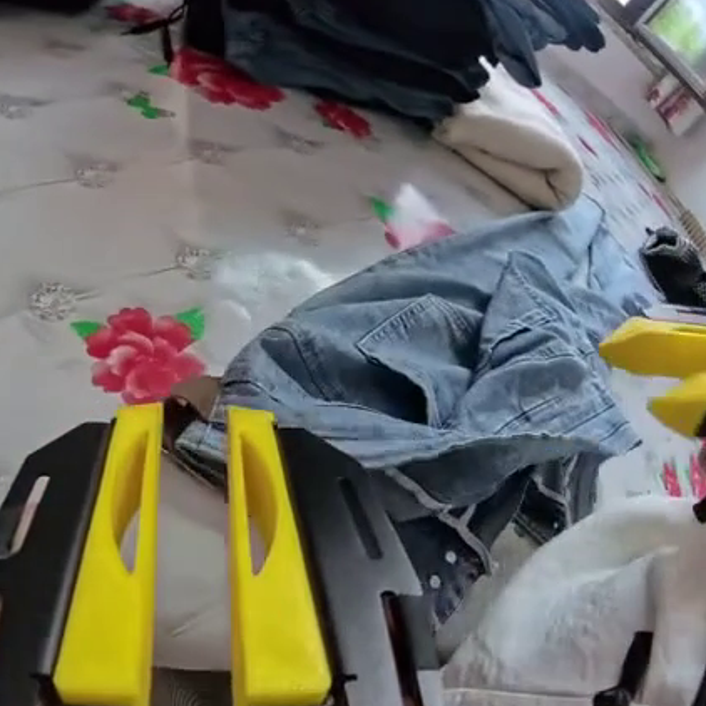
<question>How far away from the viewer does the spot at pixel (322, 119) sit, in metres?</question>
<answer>The spot at pixel (322, 119) sits about 0.607 metres away.</answer>
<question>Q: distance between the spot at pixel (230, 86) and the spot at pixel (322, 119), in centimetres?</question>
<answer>Somewhere around 12.9 centimetres.</answer>
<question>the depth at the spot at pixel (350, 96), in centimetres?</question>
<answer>65.8 centimetres.</answer>
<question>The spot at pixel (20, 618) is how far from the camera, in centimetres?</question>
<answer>It's about 5.2 centimetres away.</answer>
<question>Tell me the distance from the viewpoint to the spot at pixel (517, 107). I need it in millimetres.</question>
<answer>787 millimetres, roughly.</answer>
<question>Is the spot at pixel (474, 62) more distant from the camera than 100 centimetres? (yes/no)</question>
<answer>No.</answer>
